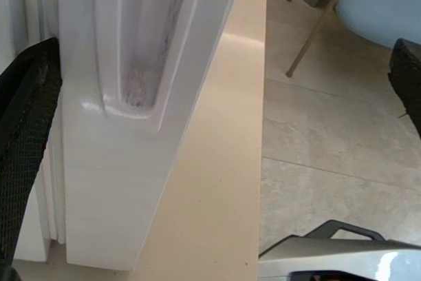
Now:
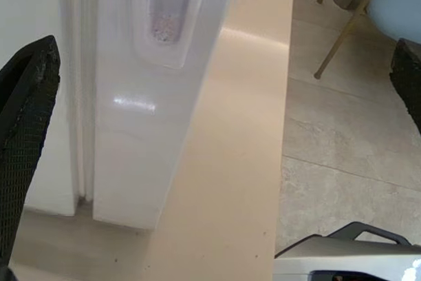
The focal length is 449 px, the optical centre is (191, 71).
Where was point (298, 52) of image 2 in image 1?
[271, 51]
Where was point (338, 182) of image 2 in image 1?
[313, 180]
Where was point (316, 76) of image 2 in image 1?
[288, 74]
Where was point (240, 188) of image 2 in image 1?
[221, 215]
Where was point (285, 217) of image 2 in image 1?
[262, 218]
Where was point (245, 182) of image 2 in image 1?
[226, 208]
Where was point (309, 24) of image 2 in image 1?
[280, 23]
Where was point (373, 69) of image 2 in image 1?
[342, 66]
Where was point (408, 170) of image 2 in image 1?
[379, 164]
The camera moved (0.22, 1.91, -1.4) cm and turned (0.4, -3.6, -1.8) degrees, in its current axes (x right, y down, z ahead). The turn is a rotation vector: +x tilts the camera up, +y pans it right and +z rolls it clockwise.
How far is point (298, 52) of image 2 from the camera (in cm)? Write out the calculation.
In image 1: (271, 51)
Lens distortion: small
Without the rotation = (271, 51) rotated by (-0.4, 3.6, 1.8) degrees = (301, 57)
Disparity in y = 57 - 52 = 5 px, too small to triangulate
Depth ≈ 183.4 cm
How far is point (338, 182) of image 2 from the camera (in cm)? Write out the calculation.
In image 1: (313, 180)
Lens distortion: small
Without the rotation = (313, 180) rotated by (-0.4, 3.6, 1.8) degrees = (340, 190)
Disparity in y = 190 - 182 = 8 px, too small to triangulate
Depth ≈ 152.9 cm
